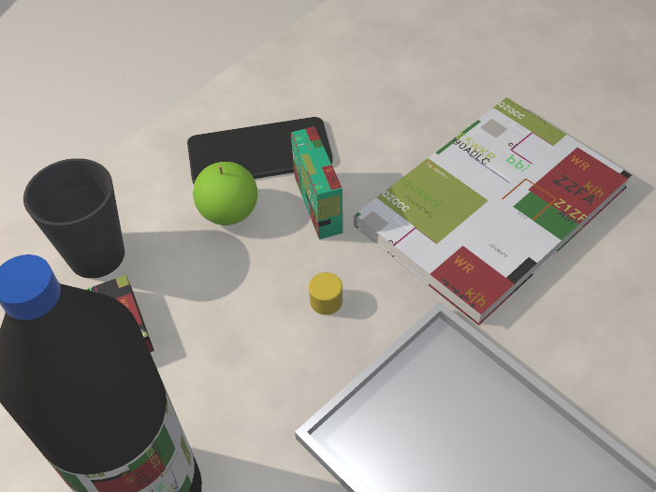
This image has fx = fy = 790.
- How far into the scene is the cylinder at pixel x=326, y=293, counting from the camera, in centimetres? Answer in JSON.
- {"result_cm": 73.0}
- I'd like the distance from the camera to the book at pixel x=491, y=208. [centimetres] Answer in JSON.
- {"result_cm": 79.5}
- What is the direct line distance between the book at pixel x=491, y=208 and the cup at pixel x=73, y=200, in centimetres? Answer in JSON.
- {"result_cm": 41.4}
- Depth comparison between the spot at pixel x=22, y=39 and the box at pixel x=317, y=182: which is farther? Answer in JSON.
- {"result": "spot at pixel x=22, y=39"}
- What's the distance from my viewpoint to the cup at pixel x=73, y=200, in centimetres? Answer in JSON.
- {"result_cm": 77.0}
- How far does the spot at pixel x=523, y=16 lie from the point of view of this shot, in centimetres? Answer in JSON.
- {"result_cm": 100.6}
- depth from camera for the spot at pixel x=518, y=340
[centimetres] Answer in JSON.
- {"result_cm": 72.7}
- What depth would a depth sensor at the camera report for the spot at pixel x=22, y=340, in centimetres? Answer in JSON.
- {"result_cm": 41.7}
